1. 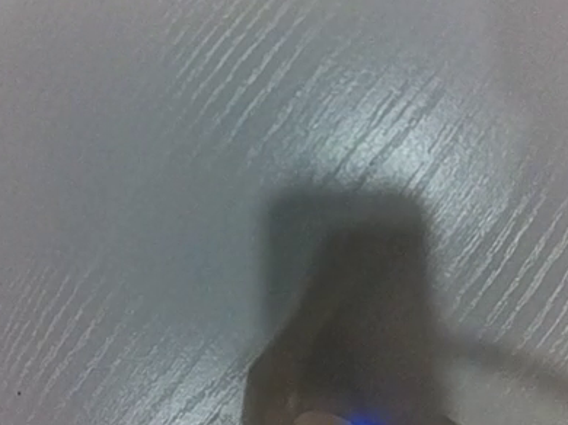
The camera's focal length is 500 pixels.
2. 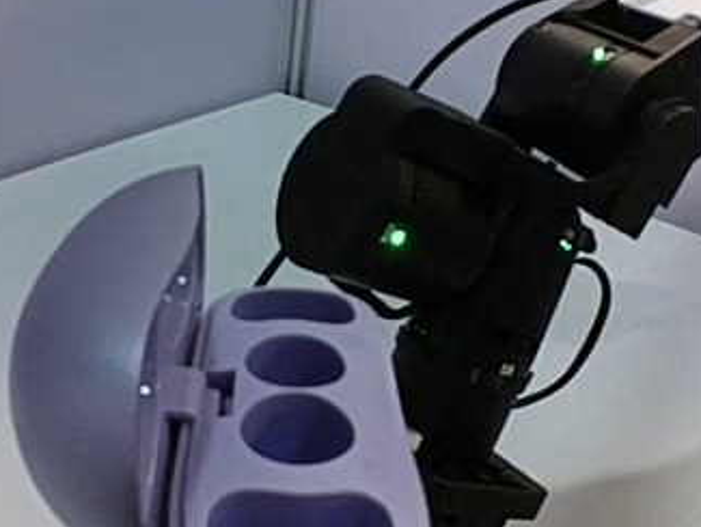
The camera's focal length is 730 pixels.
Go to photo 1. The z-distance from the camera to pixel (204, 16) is 0.113 m.
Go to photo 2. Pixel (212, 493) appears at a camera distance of 0.070 m.
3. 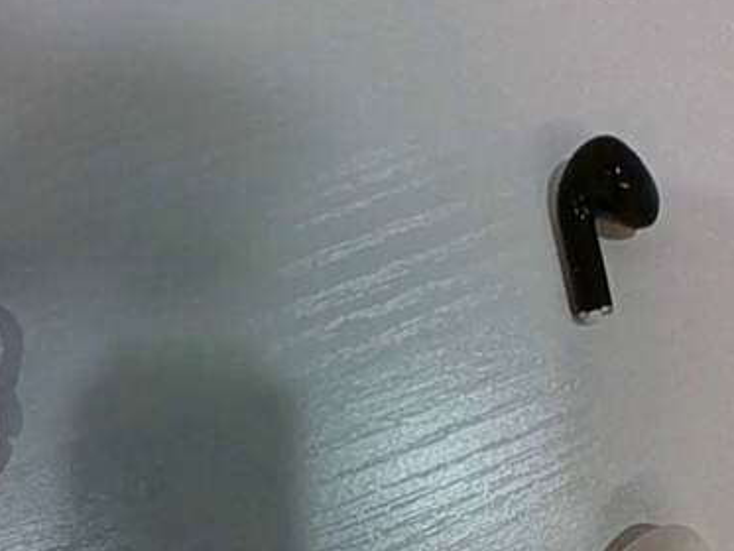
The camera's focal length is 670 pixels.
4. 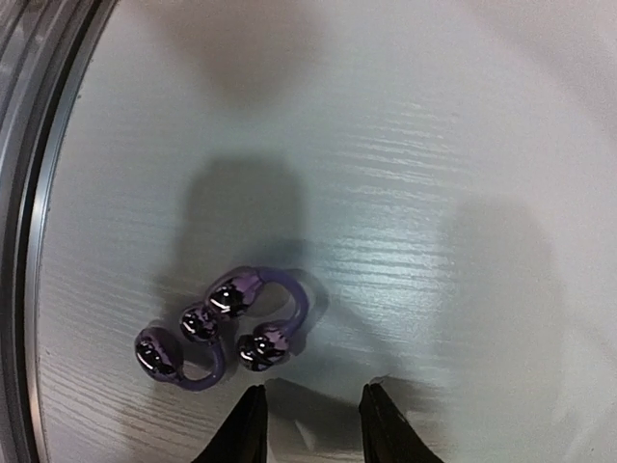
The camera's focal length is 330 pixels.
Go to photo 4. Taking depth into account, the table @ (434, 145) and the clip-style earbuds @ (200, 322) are 0.093 m apart.
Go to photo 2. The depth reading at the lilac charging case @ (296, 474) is 0.074 m.
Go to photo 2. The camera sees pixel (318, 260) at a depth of 0.245 m.
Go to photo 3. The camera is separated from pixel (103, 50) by 0.125 m.
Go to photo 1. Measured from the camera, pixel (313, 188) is 0.108 m away.
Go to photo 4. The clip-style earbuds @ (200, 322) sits 0.092 m from the camera.
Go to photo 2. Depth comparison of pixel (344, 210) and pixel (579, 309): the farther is pixel (579, 309).
